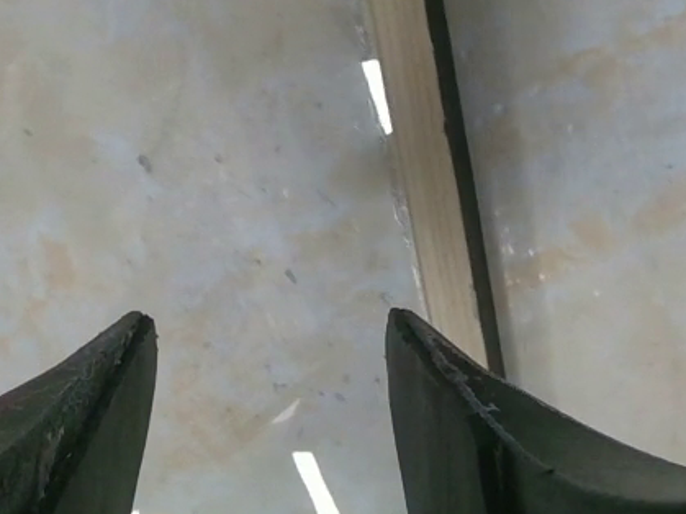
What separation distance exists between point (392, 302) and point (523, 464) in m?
0.131

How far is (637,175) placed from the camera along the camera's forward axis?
0.565ft

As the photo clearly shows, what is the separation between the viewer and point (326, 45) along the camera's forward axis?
0.181 meters

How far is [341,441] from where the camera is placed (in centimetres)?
23.3

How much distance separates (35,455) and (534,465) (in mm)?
53

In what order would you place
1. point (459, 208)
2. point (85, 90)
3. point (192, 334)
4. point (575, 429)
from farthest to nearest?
point (192, 334)
point (85, 90)
point (459, 208)
point (575, 429)

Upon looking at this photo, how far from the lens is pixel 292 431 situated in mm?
237

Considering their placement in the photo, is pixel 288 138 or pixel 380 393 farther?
pixel 380 393

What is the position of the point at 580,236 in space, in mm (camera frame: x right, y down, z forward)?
(59, -5, 182)

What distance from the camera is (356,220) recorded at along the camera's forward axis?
0.199 metres

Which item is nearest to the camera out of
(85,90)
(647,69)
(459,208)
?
(647,69)

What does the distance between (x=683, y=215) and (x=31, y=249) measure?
202 mm

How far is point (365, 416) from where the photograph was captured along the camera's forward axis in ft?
0.740

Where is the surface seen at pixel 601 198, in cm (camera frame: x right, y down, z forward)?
(6.3, -1.4, 17.7)

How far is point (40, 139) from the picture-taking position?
0.726ft

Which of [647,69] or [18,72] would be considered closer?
[647,69]

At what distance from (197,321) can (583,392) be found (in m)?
0.119

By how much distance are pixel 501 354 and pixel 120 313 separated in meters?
0.127

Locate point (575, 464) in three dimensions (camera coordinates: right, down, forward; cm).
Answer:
(2.4, 2.2, 7.7)

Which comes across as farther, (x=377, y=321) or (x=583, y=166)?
(x=377, y=321)

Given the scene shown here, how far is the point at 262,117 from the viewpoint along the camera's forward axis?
195mm

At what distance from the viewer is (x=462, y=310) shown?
7.77 inches

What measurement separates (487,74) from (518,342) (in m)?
0.074
